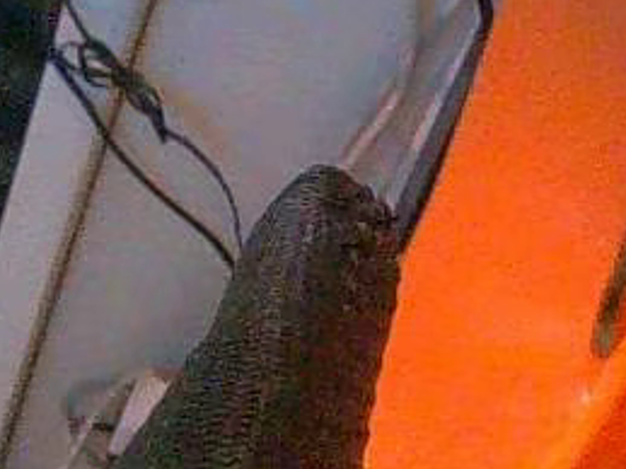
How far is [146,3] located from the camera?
21.59 inches

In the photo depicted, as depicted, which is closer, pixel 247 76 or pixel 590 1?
pixel 590 1

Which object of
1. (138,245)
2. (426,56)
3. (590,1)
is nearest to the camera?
(590,1)

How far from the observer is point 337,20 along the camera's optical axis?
1.766 feet

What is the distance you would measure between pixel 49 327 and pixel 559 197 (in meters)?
0.472

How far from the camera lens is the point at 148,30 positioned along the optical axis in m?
0.559

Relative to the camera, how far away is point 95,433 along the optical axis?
2.344 ft

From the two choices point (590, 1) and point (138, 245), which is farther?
point (138, 245)

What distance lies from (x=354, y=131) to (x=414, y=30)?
7.3cm

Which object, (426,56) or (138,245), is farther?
(138,245)

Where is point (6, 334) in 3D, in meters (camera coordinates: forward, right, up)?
(0.692, -0.199, -0.067)

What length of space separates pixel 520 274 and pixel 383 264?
220mm

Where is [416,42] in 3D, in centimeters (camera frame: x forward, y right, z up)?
(53.7, 5.8, 10.6)

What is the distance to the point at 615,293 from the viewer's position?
0.922 feet

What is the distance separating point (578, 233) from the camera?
11.78 inches

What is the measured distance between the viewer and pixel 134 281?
2.155 ft

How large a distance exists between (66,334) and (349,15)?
308mm

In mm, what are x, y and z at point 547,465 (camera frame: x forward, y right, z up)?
(171, 42, -42)

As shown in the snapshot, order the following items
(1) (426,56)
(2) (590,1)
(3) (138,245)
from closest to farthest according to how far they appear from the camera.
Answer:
(2) (590,1), (1) (426,56), (3) (138,245)

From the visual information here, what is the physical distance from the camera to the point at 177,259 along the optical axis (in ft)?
2.101

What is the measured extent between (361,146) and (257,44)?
0.082 meters

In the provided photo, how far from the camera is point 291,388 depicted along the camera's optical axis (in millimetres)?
73
